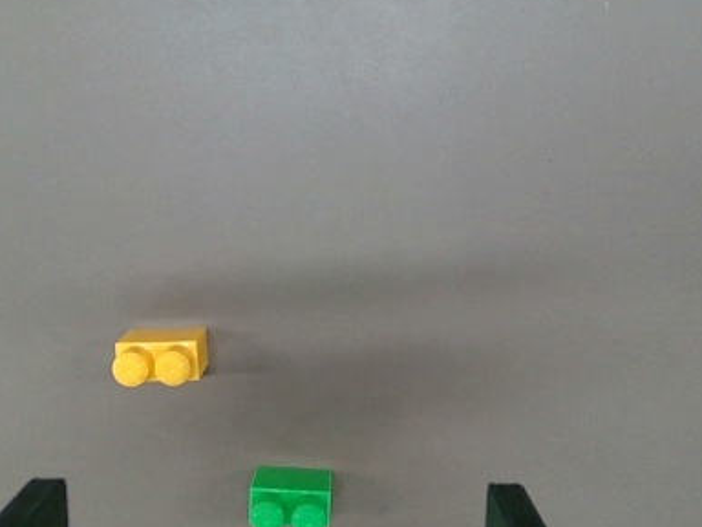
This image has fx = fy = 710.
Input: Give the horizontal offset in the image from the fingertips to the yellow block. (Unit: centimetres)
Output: left 10.3 cm
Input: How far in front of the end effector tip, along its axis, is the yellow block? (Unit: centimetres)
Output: approximately 35.0 cm
